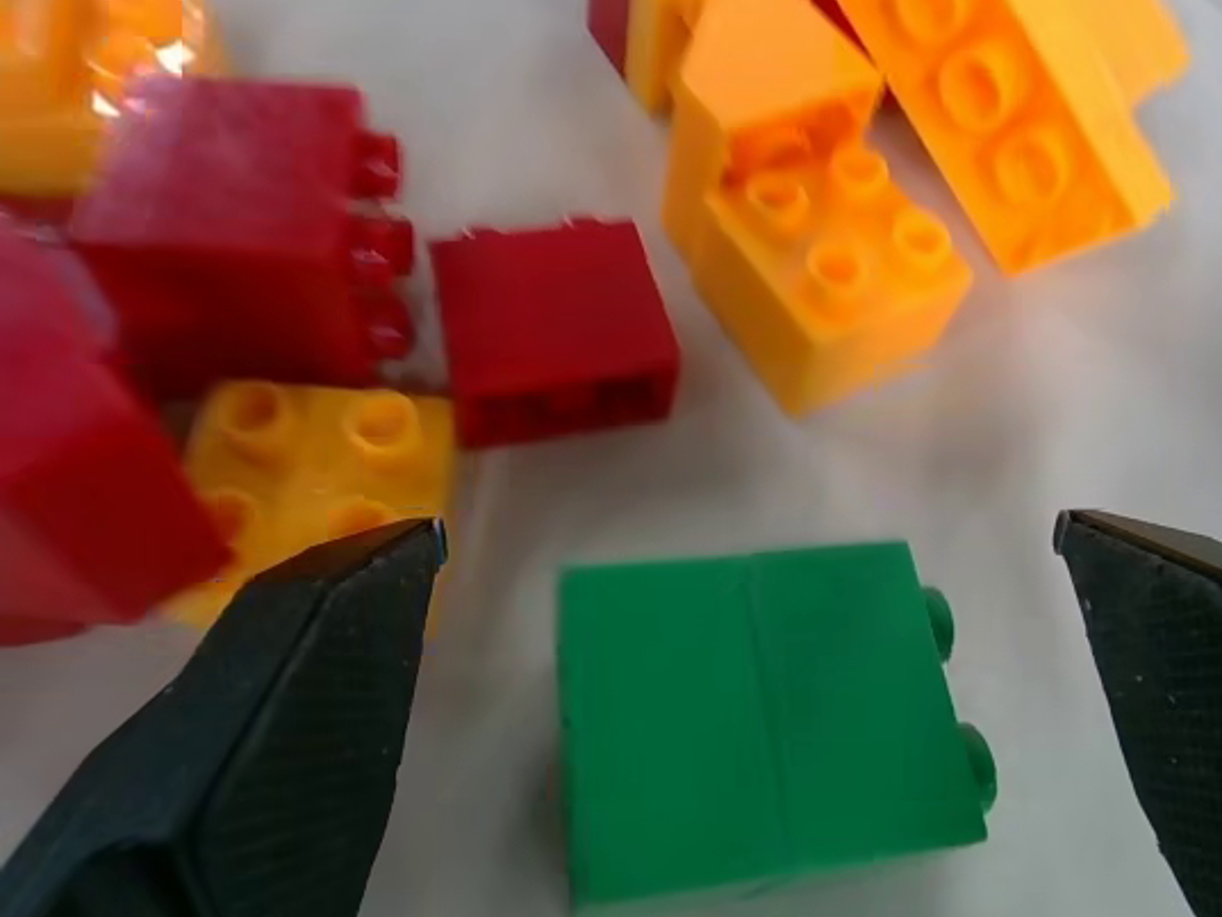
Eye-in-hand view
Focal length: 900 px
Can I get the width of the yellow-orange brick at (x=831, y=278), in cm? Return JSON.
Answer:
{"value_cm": 3.4}
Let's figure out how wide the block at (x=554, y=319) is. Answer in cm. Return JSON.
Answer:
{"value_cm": 3.1}
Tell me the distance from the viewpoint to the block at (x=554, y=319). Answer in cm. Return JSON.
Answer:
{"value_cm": 12.8}
